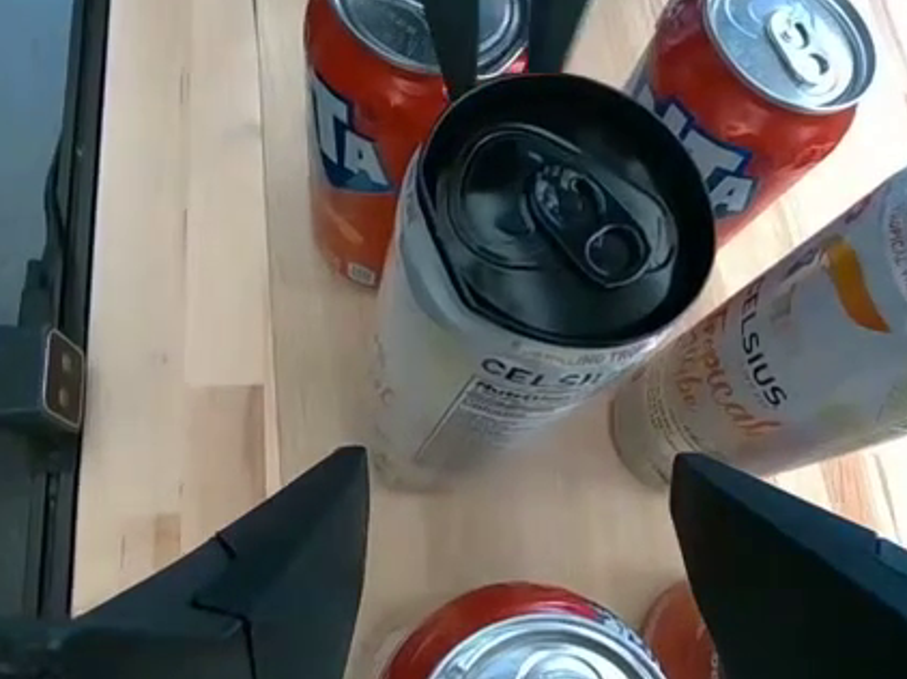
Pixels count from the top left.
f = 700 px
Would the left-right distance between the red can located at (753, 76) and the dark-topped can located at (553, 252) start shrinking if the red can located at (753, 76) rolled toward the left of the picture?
yes
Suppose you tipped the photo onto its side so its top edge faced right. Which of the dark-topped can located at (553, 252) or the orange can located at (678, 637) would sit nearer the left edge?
the orange can
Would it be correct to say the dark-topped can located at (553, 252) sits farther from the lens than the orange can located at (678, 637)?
no
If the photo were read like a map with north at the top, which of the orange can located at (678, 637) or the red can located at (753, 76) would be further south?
the orange can
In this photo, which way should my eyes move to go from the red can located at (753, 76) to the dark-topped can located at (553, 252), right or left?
left
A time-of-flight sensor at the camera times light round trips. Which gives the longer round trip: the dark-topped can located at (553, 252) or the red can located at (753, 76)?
the red can
